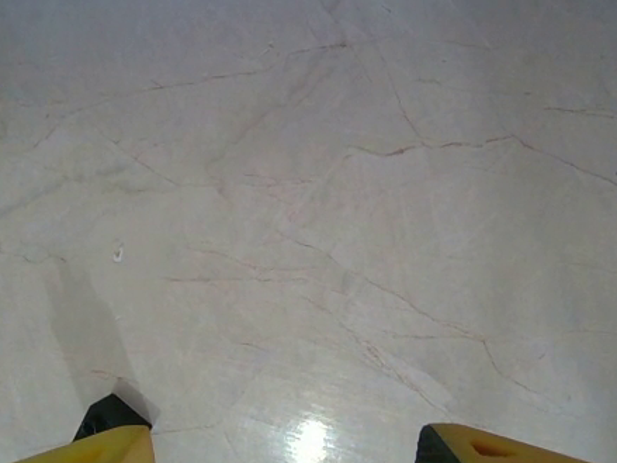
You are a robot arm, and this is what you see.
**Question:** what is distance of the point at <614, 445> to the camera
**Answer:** 22.8 centimeters

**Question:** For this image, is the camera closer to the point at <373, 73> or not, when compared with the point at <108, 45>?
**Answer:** yes

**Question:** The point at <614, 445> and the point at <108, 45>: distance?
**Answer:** 30.2 centimeters

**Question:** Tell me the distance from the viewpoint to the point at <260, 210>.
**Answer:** 26.9 centimeters

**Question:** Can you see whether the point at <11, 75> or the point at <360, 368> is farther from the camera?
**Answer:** the point at <11, 75>

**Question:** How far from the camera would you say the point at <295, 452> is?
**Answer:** 27.4 centimeters

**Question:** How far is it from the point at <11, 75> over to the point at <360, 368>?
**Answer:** 25.4 centimeters

